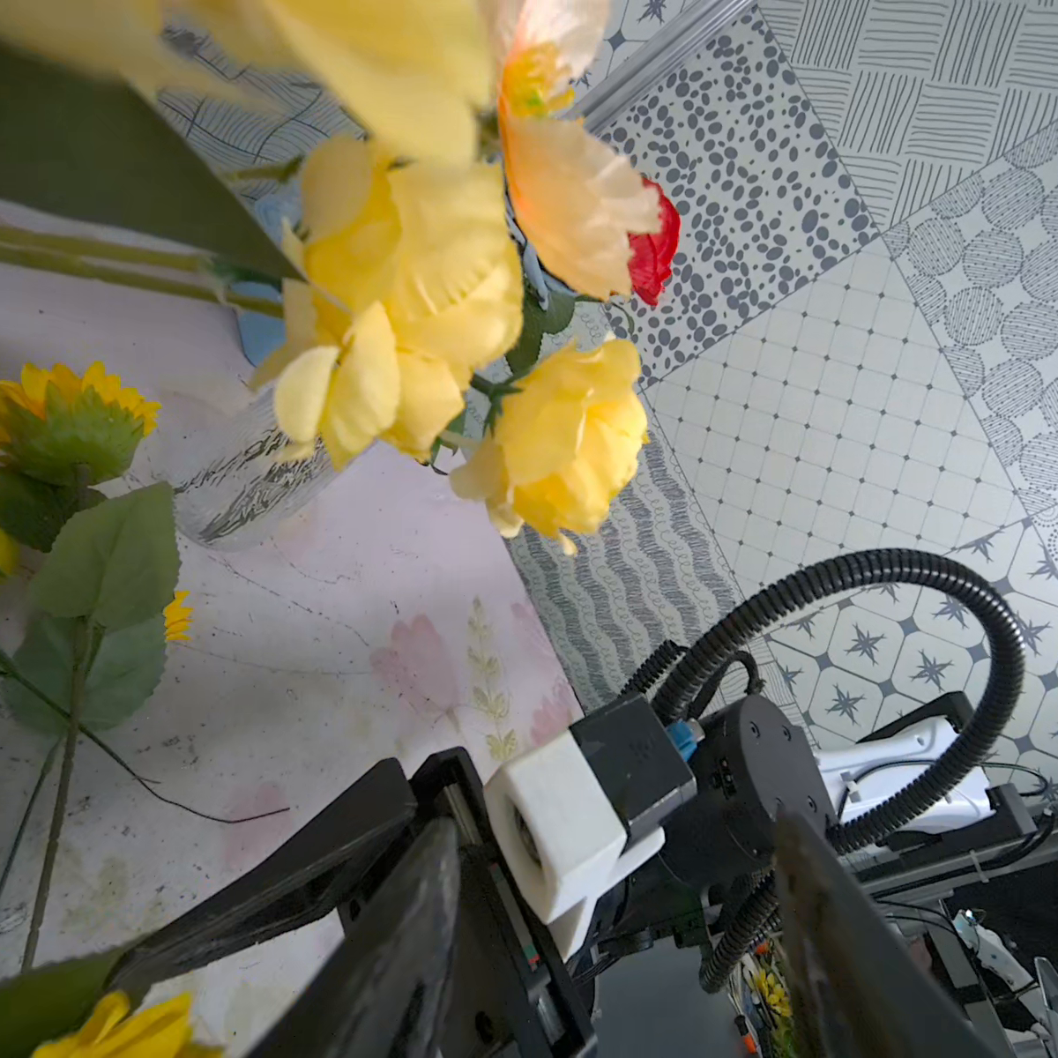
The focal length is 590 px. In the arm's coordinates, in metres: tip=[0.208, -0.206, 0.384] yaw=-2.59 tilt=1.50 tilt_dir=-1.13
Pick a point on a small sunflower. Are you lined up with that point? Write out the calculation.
Small sunflower: pixel (69, 420)
Going straight down, the gripper lands: left of the image
Error right in the image ~ -0.143 m, ignoring height (the point only appears right of the landing spot because of the viewpoint)
Error up in the image ~ 0.272 m
Image right, in the arm's axes = (cos(yaw), sin(yaw)) = (cos(-2.59), sin(-2.59)) = (-0.852, -0.524)
Image up, in the arm's axes = (-sin(yaw), cos(yaw)) = (0.524, -0.852)
Move = error right * image right + error up * image up = -0.143 * (-0.852, -0.524) + 0.272 * (0.524, -0.852) = (0.264, -0.157) m
New position = tip + move = (0.208, -0.206) + (0.264, -0.157) = (0.472, -0.363) m
Length of the move = sqrt(0.264**2 + (-0.157)**2) = 0.307 m
Lined up (within 0.02 m)? 0.307 >= 0.02, so no
